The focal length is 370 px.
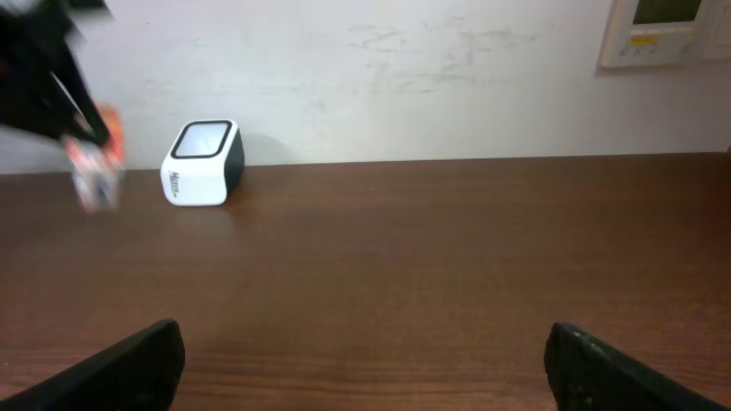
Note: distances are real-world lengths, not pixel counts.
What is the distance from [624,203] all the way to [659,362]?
0.26m

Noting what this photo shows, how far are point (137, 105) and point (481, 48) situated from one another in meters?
0.55

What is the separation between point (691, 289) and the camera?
33.9 centimetres

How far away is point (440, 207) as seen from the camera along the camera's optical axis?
48.9cm

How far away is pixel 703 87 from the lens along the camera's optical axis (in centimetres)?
55.5

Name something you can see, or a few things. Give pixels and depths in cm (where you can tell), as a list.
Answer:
- scanner (203, 163): 50.2 cm
- packet (94, 177)
- wall panel (668, 29): 50.7 cm

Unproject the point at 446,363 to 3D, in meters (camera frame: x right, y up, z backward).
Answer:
(0.064, -0.122, -0.282)

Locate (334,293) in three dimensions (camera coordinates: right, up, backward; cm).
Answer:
(-2.7, -8.6, -35.5)

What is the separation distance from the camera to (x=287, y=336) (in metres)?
0.31

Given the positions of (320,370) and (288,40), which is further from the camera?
(288,40)

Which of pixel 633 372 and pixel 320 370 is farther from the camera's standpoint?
pixel 320 370

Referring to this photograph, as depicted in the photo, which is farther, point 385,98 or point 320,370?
point 385,98

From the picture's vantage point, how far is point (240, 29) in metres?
0.54

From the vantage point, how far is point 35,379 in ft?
0.94

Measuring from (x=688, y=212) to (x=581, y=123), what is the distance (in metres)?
0.20

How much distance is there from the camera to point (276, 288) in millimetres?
366

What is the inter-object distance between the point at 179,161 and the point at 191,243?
131 mm

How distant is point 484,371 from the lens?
0.27 metres
